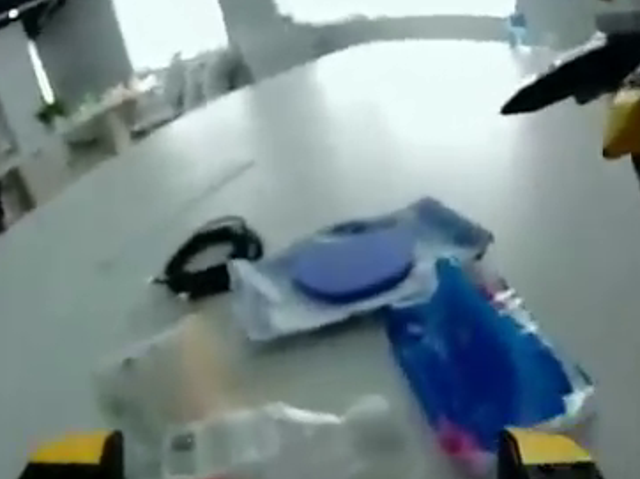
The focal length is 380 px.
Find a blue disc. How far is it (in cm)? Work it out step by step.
Position in the image: (349, 264)
Endpoints: (290, 264), (412, 264)
Span in the image = 412 - 290 = 122 px
Real span ≈ 10.5 cm
Distance from the camera = focal length × real span / span in the image = 380 × 10.5 / 122 = 32.7 cm
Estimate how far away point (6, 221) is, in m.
1.873
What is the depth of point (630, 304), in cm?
21.4
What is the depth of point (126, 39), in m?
3.329
